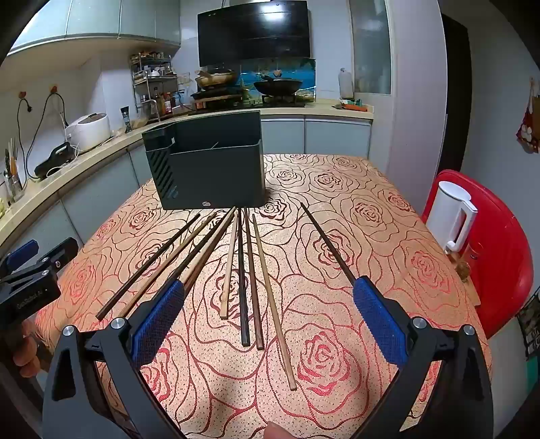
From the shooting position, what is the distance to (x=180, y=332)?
18.2 centimetres

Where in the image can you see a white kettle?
(452, 215)

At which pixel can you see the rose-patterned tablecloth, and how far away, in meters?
[338,188], 0.418 meters

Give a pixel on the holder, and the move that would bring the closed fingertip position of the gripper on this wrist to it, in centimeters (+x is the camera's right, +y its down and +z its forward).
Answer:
(209, 165), offset (-9.8, -13.0, 19.7)

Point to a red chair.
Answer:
(499, 256)

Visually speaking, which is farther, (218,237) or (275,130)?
(275,130)

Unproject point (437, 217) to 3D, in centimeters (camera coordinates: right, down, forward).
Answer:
(56.1, -1.6, 51.8)

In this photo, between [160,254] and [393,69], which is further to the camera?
[393,69]

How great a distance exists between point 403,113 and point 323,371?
980 millimetres

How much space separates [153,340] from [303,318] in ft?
0.524

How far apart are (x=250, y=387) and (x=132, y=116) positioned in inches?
64.79

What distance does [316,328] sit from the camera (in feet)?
0.601

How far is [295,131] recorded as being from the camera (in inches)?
42.47

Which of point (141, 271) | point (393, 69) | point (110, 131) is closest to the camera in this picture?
point (141, 271)

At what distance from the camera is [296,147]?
113.3 centimetres

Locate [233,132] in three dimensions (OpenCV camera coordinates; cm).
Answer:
(-6.1, -15.5, 33.4)

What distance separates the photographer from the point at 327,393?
0.126 meters

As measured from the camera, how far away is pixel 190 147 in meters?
0.350

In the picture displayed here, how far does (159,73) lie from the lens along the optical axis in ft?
3.693

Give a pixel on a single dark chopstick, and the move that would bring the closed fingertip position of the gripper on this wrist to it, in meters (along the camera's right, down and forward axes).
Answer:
(327, 243), offset (0.082, -0.006, 0.152)

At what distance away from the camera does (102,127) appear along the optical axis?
80.9 centimetres

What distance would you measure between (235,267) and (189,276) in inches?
2.38
